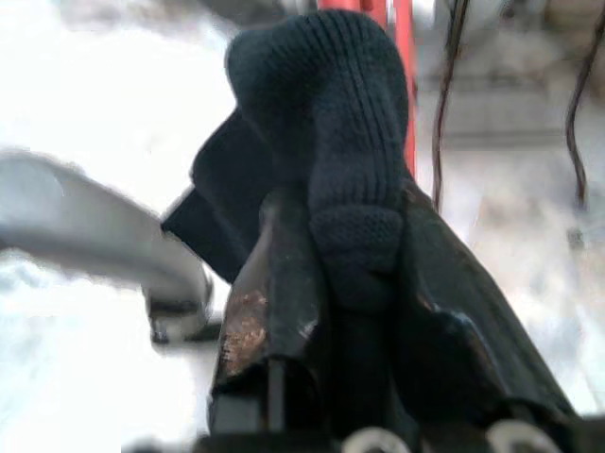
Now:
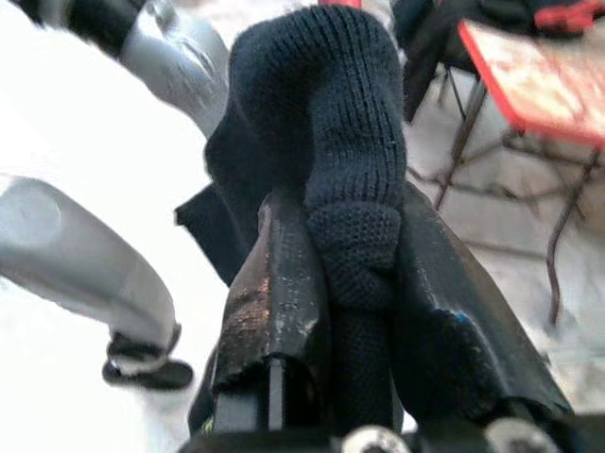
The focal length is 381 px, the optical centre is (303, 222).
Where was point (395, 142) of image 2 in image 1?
on the gripper
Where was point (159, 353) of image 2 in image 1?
[199, 305]
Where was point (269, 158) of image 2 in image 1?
on the gripper
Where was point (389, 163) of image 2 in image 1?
on the gripper
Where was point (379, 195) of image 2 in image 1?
on the gripper
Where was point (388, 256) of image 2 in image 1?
on the gripper
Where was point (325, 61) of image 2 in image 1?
on the gripper
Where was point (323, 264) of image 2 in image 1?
on the gripper
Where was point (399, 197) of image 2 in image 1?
on the gripper
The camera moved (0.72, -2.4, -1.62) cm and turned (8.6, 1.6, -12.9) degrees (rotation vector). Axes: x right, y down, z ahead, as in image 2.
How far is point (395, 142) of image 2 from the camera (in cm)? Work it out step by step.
Match in image 1: it moves with the camera, so can't triangulate
Depth by eye: about 6.9 cm
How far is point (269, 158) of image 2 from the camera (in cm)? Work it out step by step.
Match in image 1: it moves with the camera, so can't triangulate
Depth by eye: about 9.1 cm
